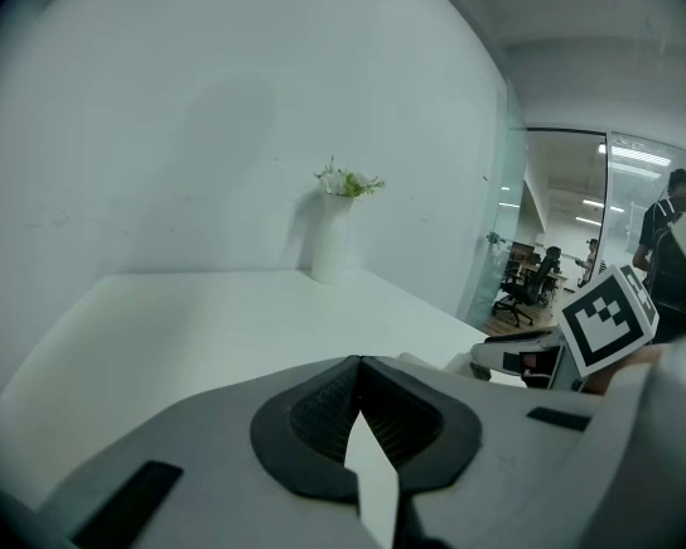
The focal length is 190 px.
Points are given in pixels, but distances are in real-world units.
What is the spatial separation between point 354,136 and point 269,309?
1.837ft

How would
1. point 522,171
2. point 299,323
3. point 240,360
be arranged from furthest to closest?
point 522,171 > point 299,323 > point 240,360

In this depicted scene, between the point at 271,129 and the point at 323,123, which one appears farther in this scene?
the point at 323,123

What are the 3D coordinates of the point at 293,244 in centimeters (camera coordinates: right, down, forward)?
(-14.8, -8.9, 55.2)

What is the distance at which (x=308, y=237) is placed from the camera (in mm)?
569

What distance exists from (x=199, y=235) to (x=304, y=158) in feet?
1.135

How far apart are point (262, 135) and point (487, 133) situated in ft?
4.633

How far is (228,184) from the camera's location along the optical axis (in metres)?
0.414

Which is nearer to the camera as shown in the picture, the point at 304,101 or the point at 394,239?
the point at 304,101

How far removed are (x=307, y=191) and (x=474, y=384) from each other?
561 mm

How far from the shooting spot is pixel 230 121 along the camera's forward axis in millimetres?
353

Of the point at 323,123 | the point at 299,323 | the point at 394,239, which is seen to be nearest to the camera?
the point at 299,323

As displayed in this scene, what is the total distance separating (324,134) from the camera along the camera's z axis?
47.6 centimetres

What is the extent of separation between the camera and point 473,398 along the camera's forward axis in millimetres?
58

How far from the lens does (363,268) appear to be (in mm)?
710

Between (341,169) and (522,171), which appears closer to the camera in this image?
(341,169)

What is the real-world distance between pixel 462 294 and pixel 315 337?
1362 mm

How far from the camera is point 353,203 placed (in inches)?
23.62

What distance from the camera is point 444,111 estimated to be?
0.652m

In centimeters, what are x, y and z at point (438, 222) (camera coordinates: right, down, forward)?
(47.6, -25.8, 86.4)

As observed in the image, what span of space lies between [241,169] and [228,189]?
0.060 metres

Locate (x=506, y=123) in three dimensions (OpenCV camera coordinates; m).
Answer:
(1.337, -1.252, 0.971)

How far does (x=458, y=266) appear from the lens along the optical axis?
1.118 metres
